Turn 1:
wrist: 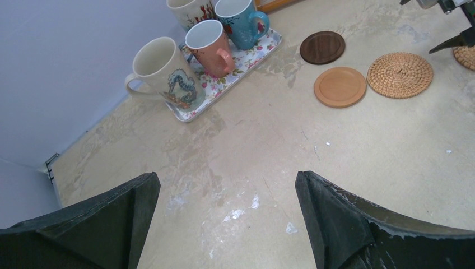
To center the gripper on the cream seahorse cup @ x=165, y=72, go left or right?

Left

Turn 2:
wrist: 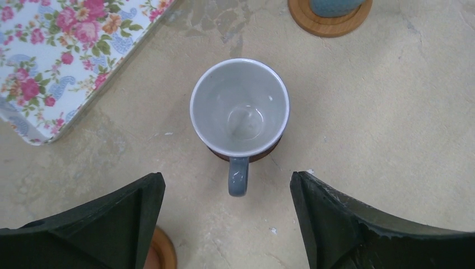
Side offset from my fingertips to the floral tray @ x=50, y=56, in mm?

Left by 218 mm

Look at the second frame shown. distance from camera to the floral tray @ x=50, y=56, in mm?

282 mm

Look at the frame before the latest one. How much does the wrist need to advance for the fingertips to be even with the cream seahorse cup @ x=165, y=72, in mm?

284 mm

